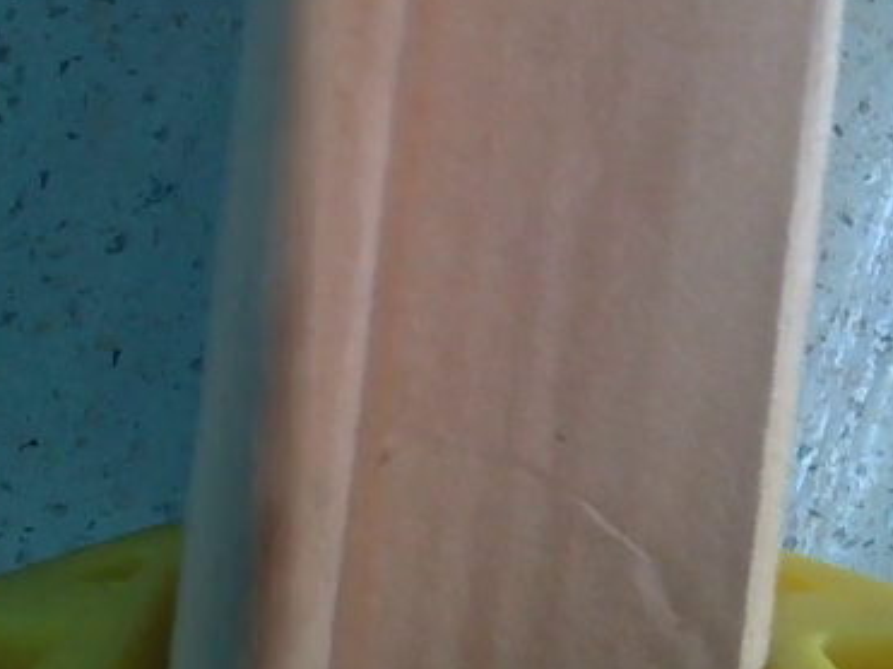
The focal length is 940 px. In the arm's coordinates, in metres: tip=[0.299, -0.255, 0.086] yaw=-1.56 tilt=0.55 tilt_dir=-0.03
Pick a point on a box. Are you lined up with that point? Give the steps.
Box: pixel (552, 263)
Where the gripper would land: (443, 578)
Gap right in the picture: about 0.007 m
Gap up in the picture: about 0.030 m
Picture right, in the arm's axes = (cos(yaw), sin(yaw)) = (cos(-1.56), sin(-1.56)) = (0.011, -1.000)
Picture up, in the arm's axes = (-sin(yaw), cos(yaw)) = (1.000, 0.011)
Move = gap right * picture right + gap up * picture up = 0.007 * (0.011, -1.000) + 0.030 * (1.000, 0.011) = (0.030, -0.007) m
Target = tip + move = (0.299, -0.255) + (0.030, -0.007) = (0.329, -0.262) m
Length of the move = sqrt(0.030^2 + (-0.007)^2) = 0.031 m
Lined up (within 0.02 m)? 0.031 >= 0.02, so no
